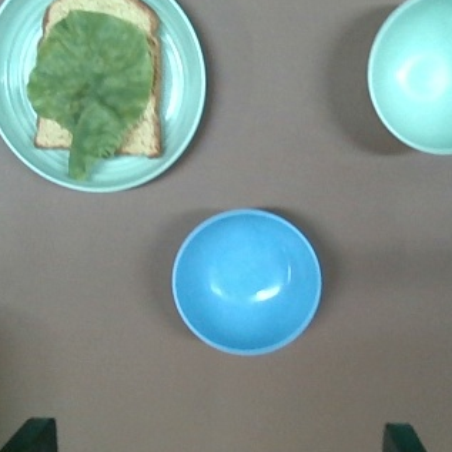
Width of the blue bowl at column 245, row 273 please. Close to 13.6 centimetres.
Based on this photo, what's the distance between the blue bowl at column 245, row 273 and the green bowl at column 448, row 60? Straight line: 27.2 centimetres.
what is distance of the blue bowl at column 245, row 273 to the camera Depth: 53.6 centimetres.
